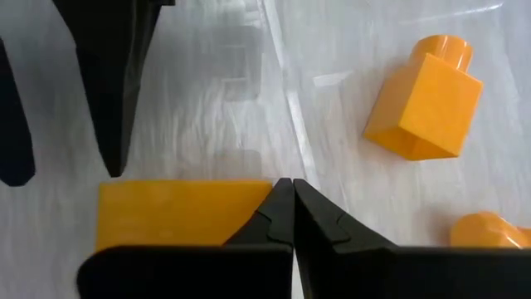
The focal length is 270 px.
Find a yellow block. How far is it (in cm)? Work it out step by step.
Position in the image: (425, 107)
Edge pixels: (405, 158), (454, 37)
Span in pixels = sqrt((454 - 405)^2 + (158 - 37)^2) = 131 px
Physical span ≈ 6.0 cm
Distance = focal length * physical span / span in pixels = 270 * 6.0 / 131 = 12.4 cm
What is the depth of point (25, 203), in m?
0.120
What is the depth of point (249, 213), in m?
0.097
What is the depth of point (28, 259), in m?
0.118
